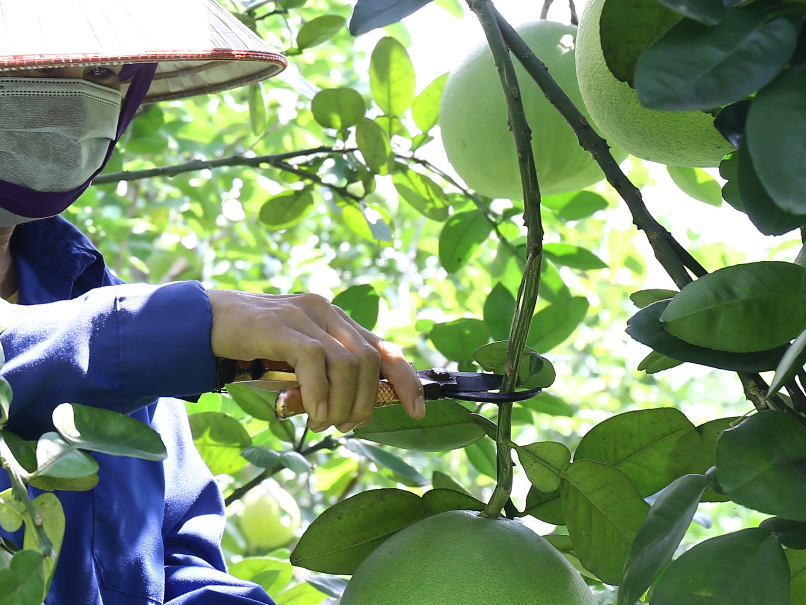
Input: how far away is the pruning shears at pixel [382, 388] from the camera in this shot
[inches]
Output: 54.1 in
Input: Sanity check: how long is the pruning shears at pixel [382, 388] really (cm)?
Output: 19.4 cm
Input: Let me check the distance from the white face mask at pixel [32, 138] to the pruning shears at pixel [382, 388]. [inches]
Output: 17.4 in
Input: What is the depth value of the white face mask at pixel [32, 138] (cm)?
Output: 170.7 cm
